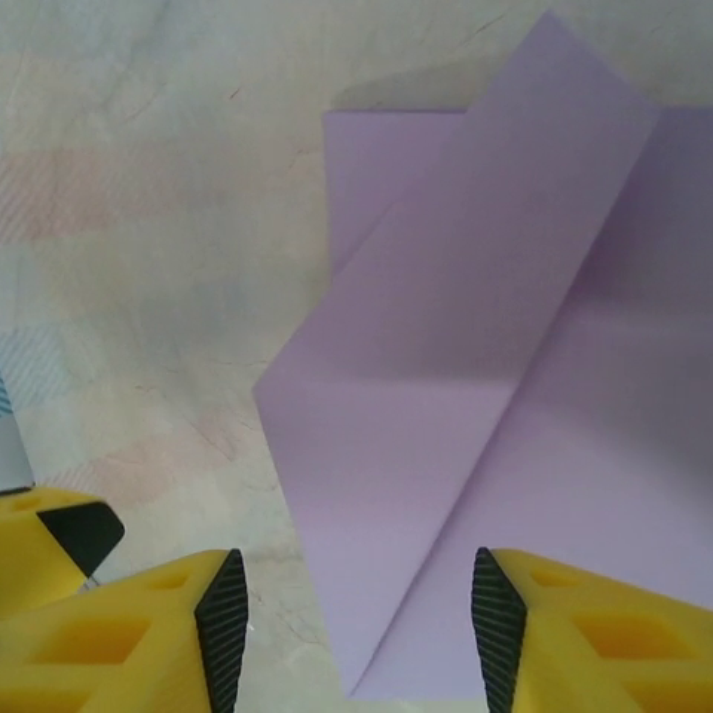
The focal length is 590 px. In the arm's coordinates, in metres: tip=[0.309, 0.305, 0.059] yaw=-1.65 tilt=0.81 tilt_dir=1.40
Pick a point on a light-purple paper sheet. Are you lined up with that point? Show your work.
Light-purple paper sheet: at (542, 363)
Going straight down, the gripper lands at: (521, 463)
Offset right in the image ≈ 0.002 m
Offset up in the image ≈ 0.023 m
Image right, in the arm's axes = (cos(yaw), sin(yaw)) = (cos(-1.65), sin(-1.65)) = (-0.079, -0.997)
Image up, in the arm's axes = (-sin(yaw), cos(yaw)) = (0.997, -0.079)
Move = offset right * image right + offset up * image up = 0.002 * (-0.079, -0.997) + 0.023 * (0.997, -0.079) = (0.023, -0.004) m
New position = tip + move = (0.309, 0.305) + (0.023, -0.004) = (0.332, 0.301) m
Length of the move = sqrt(0.023^2 + (-0.004)^2) = 0.023 m
Lined up (within 0.02 m)? 0.023 >= 0.02, so no
